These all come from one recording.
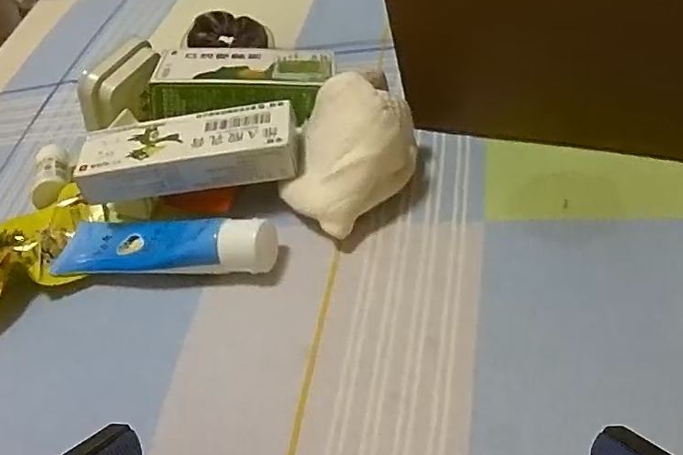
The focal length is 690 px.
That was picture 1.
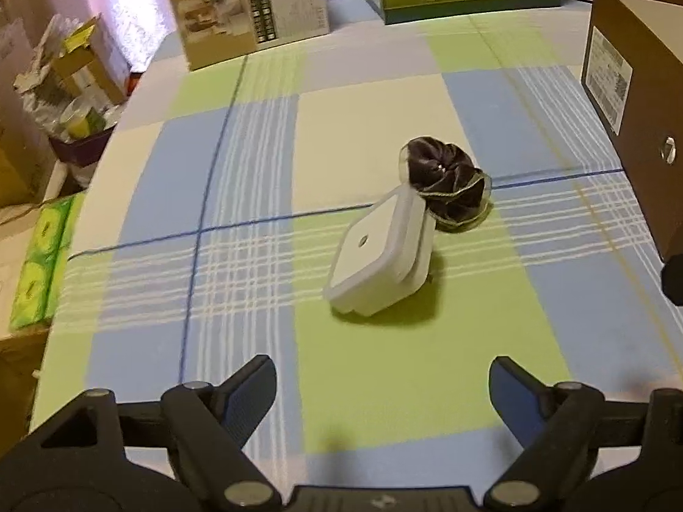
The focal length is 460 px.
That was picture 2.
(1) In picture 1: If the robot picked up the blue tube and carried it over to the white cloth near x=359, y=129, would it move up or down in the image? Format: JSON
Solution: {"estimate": "up"}
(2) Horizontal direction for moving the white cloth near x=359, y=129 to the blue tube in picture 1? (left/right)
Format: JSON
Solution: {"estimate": "left"}
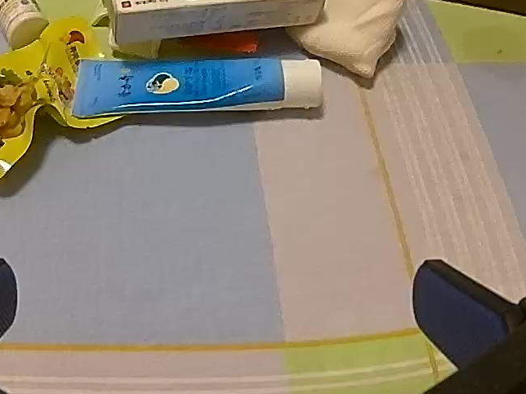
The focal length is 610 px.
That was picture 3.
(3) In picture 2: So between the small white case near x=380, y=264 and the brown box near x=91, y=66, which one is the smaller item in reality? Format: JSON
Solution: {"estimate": "small white case"}
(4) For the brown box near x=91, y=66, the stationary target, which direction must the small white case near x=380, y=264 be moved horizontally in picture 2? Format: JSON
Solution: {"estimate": "left"}
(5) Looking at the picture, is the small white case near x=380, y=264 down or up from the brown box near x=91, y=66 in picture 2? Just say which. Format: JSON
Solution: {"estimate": "down"}
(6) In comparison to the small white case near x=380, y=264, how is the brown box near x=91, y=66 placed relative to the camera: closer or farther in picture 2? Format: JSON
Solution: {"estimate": "farther"}
